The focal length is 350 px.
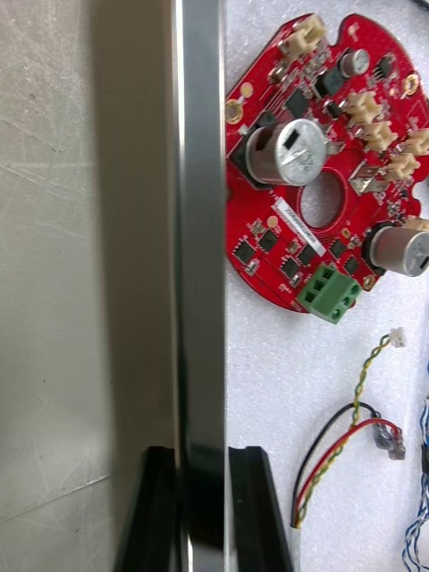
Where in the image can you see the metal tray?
(202,224)

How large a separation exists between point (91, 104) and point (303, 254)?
82 millimetres

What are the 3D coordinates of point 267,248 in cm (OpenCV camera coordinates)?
(2.1, -1.3, 12.0)

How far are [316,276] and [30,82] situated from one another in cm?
10.4

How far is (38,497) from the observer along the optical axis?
0.099 metres

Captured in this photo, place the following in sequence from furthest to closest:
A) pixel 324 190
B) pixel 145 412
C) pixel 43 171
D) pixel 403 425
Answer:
pixel 403 425 > pixel 324 190 > pixel 145 412 > pixel 43 171

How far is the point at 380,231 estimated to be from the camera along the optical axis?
5.41 inches

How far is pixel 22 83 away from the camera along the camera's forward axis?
8.1 centimetres

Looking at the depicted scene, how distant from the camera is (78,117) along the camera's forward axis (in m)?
0.088

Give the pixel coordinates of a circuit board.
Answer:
(312, 170)

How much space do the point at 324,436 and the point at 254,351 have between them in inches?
2.72

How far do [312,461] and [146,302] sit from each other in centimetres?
11.9

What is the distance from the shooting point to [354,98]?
0.121 meters

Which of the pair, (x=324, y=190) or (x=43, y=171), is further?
(x=324, y=190)

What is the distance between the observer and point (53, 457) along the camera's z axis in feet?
0.328

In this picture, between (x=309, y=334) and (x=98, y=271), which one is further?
(x=309, y=334)

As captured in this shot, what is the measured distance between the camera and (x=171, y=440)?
12.1 cm

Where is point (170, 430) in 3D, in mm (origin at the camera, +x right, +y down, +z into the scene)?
(-12, 49, 120)

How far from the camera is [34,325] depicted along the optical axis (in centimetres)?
9.1
